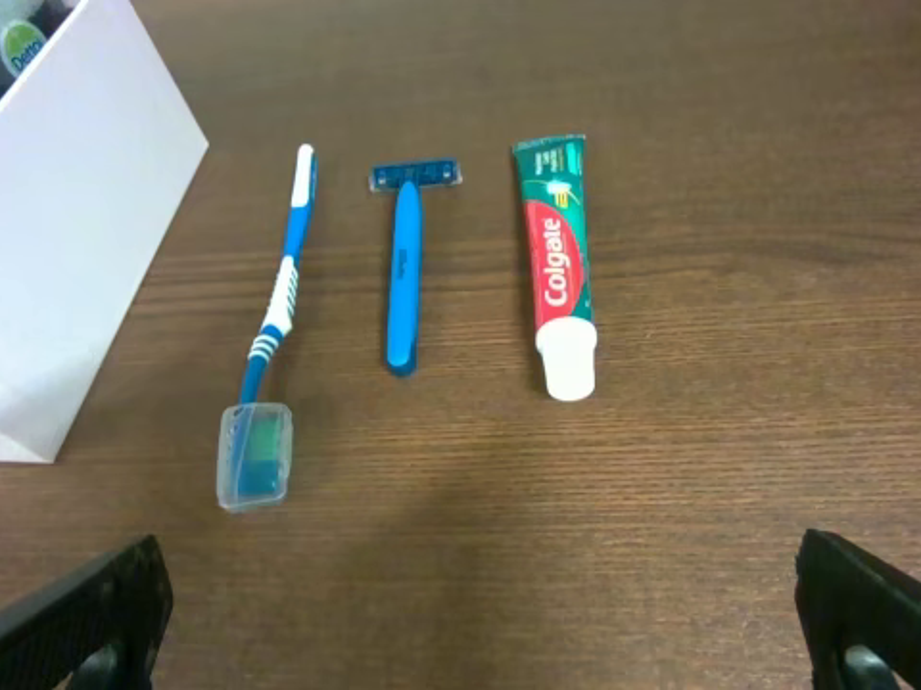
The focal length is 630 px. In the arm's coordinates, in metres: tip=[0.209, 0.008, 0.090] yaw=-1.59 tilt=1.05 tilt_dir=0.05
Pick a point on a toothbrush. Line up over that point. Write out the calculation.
Toothbrush: at (277, 319)
Spot straight below the gripper: (510, 671)
Gap right in the picture: about -0.088 m
Gap up in the picture: about 0.125 m
Picture right, in the arm's axes = (cos(yaw), sin(yaw)) = (cos(-1.59), sin(-1.59)) = (-0.019, -1.000)
Picture up, in the arm's axes = (-sin(yaw), cos(yaw)) = (1.000, -0.019)
Move = gap right * picture right + gap up * picture up = -0.088 * (-0.019, -1.000) + 0.125 * (1.000, -0.019) = (0.127, 0.086) m
Goal = tip + move = (0.209, 0.008) + (0.127, 0.086) = (0.336, 0.094) m
Distance to move = sqrt(0.127^2 + 0.086^2) = 0.153 m
Lined up to begin with (within 0.02 m)? 0.153 >= 0.02, so no
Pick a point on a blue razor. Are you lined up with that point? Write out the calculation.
Blue razor: at (401, 179)
Spot straight below the gripper: (510, 671)
Gap right in the picture: about -0.044 m
Gap up in the picture: about 0.210 m
Picture right, in the arm's axes = (cos(yaw), sin(yaw)) = (cos(-1.59), sin(-1.59)) = (-0.019, -1.000)
Picture up, in the arm's axes = (-sin(yaw), cos(yaw)) = (1.000, -0.019)
Move = gap right * picture right + gap up * picture up = -0.044 * (-0.019, -1.000) + 0.210 * (1.000, -0.019) = (0.211, 0.040) m
Goal = tip + move = (0.209, 0.008) + (0.211, 0.040) = (0.420, 0.048) m
Distance to move = sqrt(0.211^2 + 0.040^2) = 0.215 m
Lined up (within 0.02 m)? 0.215 >= 0.02, so no
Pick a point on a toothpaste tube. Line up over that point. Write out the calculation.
Toothpaste tube: at (545, 156)
Spot straight below the gripper: (510, 671)
Gap right in the picture: about 0.024 m
Gap up in the picture: about 0.207 m
Picture right, in the arm's axes = (cos(yaw), sin(yaw)) = (cos(-1.59), sin(-1.59)) = (-0.019, -1.000)
Picture up, in the arm's axes = (-sin(yaw), cos(yaw)) = (1.000, -0.019)
Move = gap right * picture right + gap up * picture up = 0.024 * (-0.019, -1.000) + 0.207 * (1.000, -0.019) = (0.207, -0.028) m
Goal = tip + move = (0.209, 0.008) + (0.207, -0.028) = (0.416, -0.020) m
Distance to move = sqrt(0.207^2 + (-0.028)^2) = 0.209 m
Lined up to begin with (within 0.02 m)? 0.209 >= 0.02, so no
